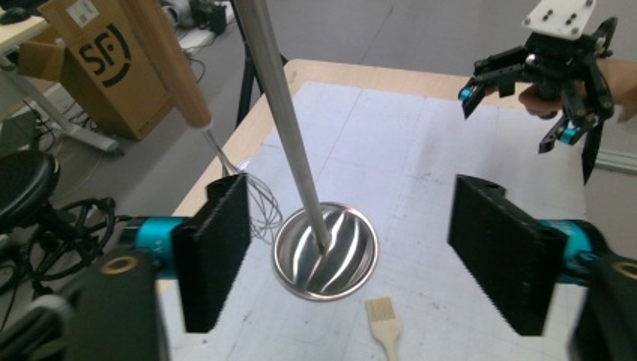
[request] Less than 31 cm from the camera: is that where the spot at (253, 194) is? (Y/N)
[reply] N
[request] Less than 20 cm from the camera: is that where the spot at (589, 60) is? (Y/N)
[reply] N
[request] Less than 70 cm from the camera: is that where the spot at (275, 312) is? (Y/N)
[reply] Y
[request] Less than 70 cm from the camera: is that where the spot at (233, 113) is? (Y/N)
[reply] N
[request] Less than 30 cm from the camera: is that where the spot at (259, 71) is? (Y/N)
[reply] Y
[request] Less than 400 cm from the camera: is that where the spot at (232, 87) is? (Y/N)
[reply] Y
